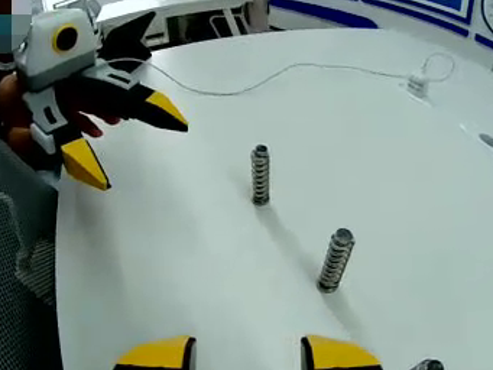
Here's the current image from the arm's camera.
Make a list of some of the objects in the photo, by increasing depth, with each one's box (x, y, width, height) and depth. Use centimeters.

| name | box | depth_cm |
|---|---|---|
| metal spring | [318, 228, 36, 65] | 17.7 |
| metal spring | [252, 145, 18, 60] | 25.1 |
| white power adapter | [406, 74, 23, 26] | 46.1 |

